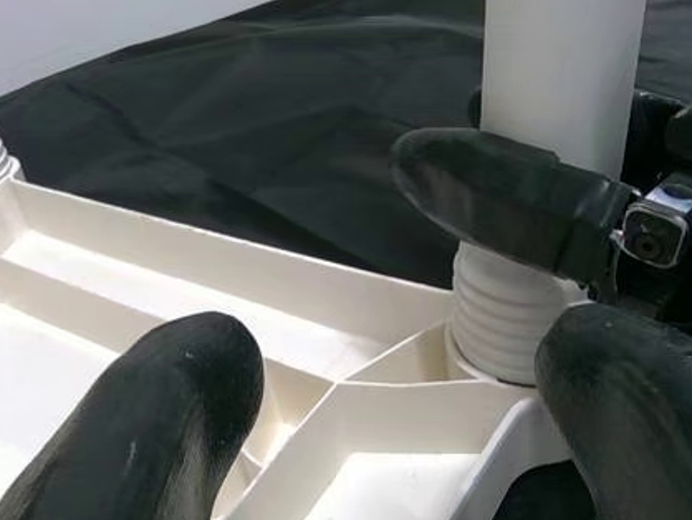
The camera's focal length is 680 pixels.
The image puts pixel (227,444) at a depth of 8.8 centimetres.
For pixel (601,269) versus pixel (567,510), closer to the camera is pixel (601,269).
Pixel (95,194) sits 37.1 centimetres from the camera.
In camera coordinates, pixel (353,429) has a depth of 20.2 centimetres.
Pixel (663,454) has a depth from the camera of 6.7 centimetres.
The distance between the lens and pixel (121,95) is 46.7 centimetres.
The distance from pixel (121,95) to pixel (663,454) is 46.0 centimetres.
